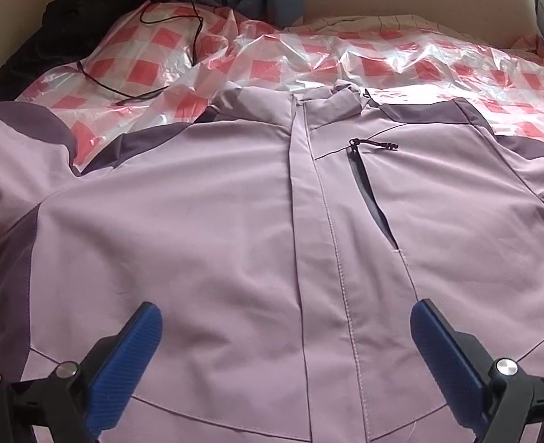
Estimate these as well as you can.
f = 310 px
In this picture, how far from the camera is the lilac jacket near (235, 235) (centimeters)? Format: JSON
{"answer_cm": 25.3}
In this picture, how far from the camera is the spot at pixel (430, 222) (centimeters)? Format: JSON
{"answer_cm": 22.5}
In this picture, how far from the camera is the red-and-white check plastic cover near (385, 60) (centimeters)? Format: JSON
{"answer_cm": 58.3}
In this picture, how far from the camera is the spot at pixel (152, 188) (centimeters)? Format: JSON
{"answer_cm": 25.8}
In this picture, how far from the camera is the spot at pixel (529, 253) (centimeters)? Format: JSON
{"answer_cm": 19.2}
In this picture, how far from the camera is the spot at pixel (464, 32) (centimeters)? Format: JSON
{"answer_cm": 80.4}
